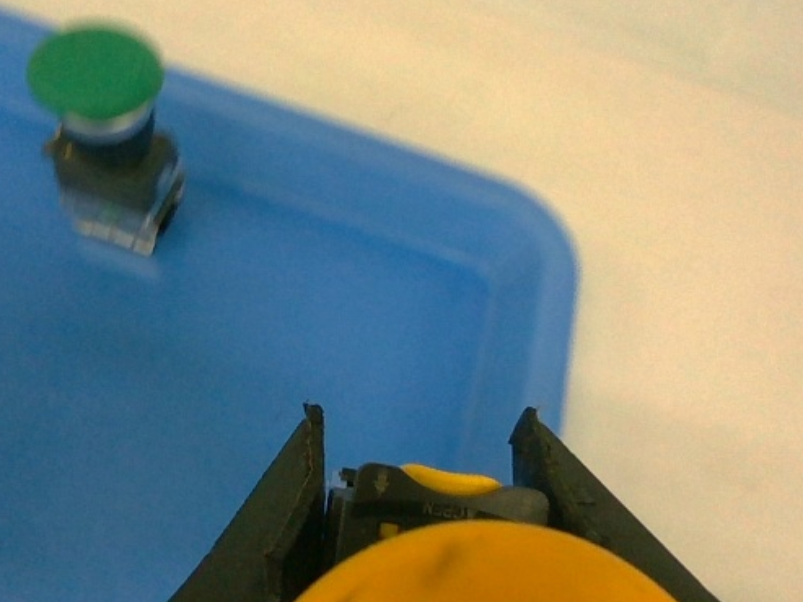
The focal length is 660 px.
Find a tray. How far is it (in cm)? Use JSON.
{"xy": [59, 407], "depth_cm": 21.5}
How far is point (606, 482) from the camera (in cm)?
24.0
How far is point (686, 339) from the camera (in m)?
0.28
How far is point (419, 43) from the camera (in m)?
0.35
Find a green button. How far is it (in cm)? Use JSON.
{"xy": [92, 72], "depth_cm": 19.0}
